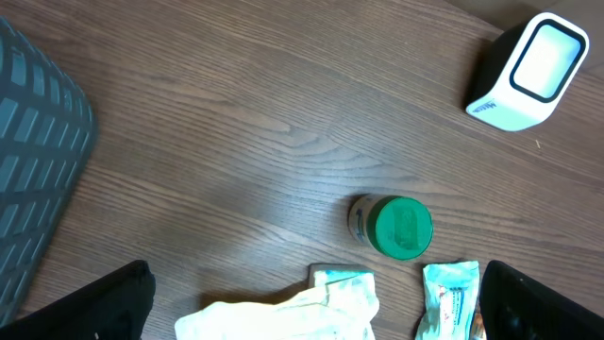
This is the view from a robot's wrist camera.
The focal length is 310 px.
In three-dimensional space, how far apart are the spot at (x=263, y=76) and the spot at (x=513, y=314)? Answer in cm. Digits only.
35.8
How far away does the spot at (x=302, y=298) sit from the point where this was shot? Answer in cm. Digits only.
34.5
Ranking the spot at (x=513, y=314) and the spot at (x=162, y=17) by distance from the camera, which comes out farther?
spot at (x=162, y=17)
Distance of the spot at (x=229, y=294) relative to the spot at (x=162, y=17)? Answer in cm. Digits only.
33.6
Does the gap between the lens and the spot at (x=263, y=76) exceed 20 centimetres? Return a boolean.
True
What's the distance to the spot at (x=538, y=214) from the camera position? Answer in cm. Digits only.
44.5
the depth at the spot at (x=229, y=294)? Answer in cm. Digits only.
35.9
I'd like the distance from the camera to the spot at (x=164, y=161). Answer in cm. Digits only.
35.3
